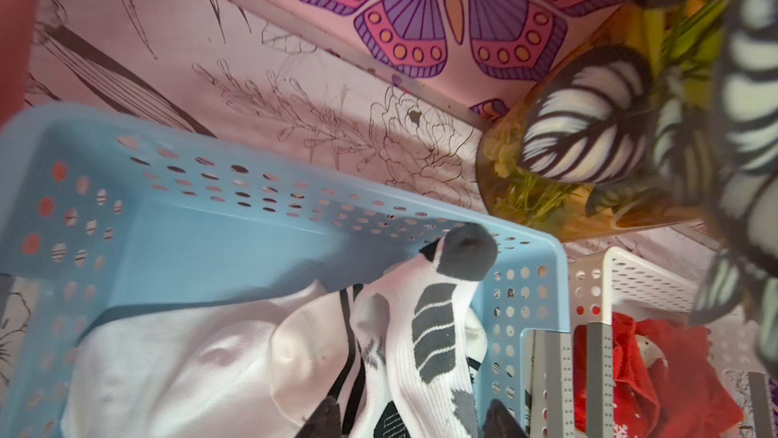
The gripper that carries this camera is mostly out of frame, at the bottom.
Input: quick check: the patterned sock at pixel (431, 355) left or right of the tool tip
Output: Right, no doubt.
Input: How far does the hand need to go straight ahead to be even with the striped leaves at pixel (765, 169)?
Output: 0.022 metres along the approach axis.
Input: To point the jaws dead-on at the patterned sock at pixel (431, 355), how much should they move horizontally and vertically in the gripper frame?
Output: You'd move 0.010 metres to the right and 0.045 metres down.
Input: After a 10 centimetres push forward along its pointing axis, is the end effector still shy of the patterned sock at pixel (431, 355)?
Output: Nope.
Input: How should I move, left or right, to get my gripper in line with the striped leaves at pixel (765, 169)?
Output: Right!
